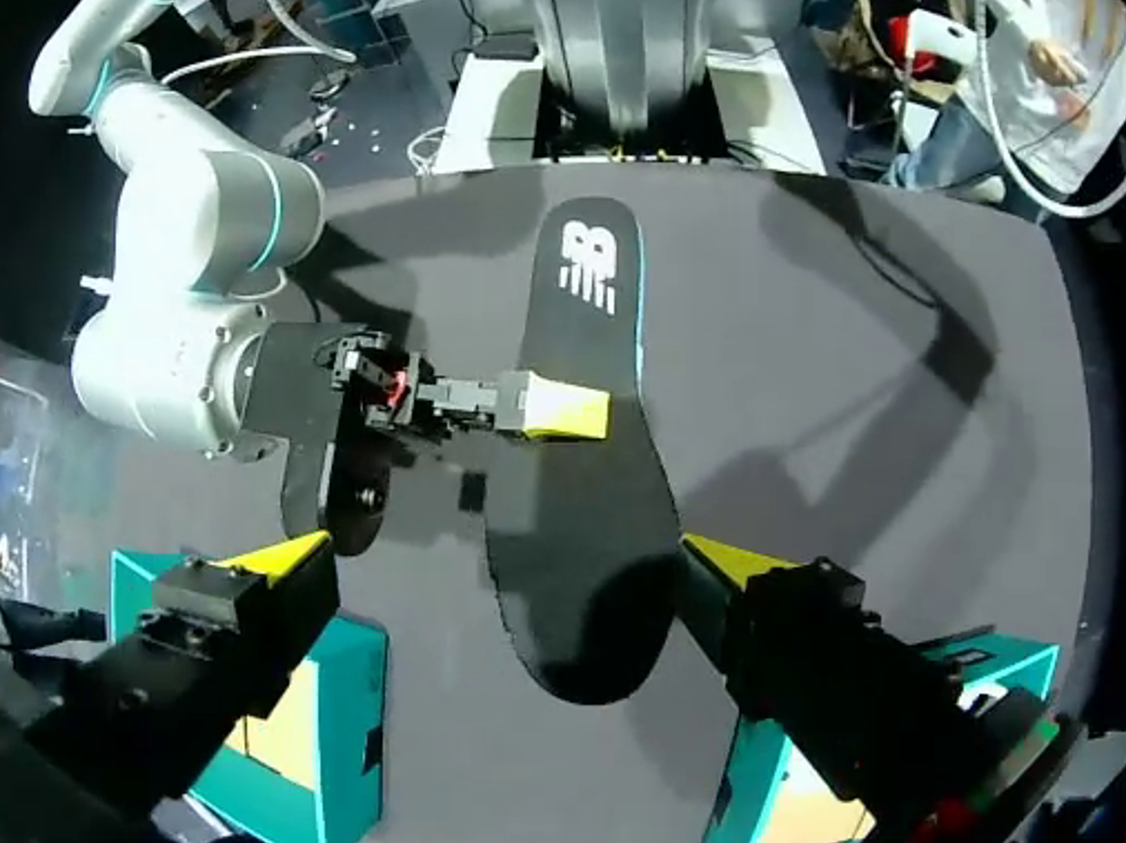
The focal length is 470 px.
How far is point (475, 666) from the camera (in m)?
0.430
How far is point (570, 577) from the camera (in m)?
0.192
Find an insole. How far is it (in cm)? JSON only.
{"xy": [579, 514], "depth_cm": 20.1}
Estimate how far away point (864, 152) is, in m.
1.311
